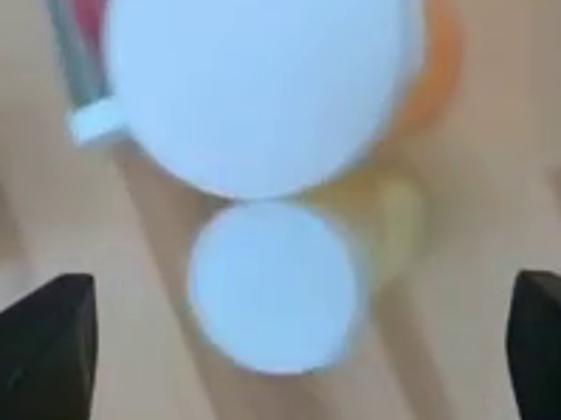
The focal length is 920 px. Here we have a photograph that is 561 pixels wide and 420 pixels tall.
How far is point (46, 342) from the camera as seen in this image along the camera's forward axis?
8.4 cm

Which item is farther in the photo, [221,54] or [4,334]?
[221,54]

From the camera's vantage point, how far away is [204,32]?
12.8 centimetres

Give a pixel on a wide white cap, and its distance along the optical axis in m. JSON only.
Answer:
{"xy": [263, 38], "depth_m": 0.126}

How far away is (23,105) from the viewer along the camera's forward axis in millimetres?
221

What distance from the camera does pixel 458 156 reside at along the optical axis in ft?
0.606

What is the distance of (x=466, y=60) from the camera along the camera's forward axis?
0.594ft

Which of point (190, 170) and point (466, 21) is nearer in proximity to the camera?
point (190, 170)

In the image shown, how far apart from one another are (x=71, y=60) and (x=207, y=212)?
0.148ft

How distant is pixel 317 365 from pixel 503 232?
0.211 ft

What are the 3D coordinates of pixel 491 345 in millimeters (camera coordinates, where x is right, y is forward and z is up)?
(42, 188, -27)

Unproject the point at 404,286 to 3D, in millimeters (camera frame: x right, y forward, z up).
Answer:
(25, 193, -15)

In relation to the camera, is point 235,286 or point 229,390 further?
point 229,390

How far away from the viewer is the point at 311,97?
0.124 meters

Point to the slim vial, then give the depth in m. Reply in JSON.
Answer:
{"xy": [272, 291], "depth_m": 0.135}

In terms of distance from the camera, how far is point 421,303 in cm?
19.2

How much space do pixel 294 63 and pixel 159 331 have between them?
10.8cm

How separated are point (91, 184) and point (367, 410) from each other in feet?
0.267

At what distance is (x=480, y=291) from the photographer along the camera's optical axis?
0.187 m
